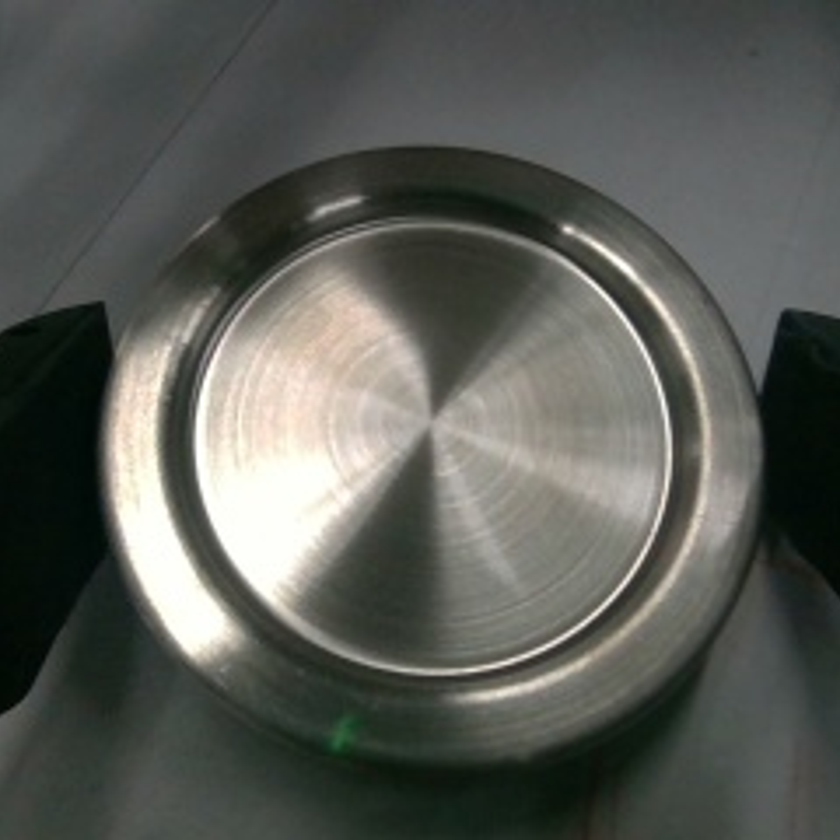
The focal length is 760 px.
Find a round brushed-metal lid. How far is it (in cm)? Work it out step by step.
Location: (432, 418)
Endpoints: (106, 458), (757, 458)
Span in pixels = 757 - 106 = 651 px
True span ~ 6.2 cm
Distance from the camera = focal length * true span / span in pixels = 760 * 6.2 / 651 = 7.2 cm
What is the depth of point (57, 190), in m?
0.112
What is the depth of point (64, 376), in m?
0.075
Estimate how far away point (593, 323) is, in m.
0.077
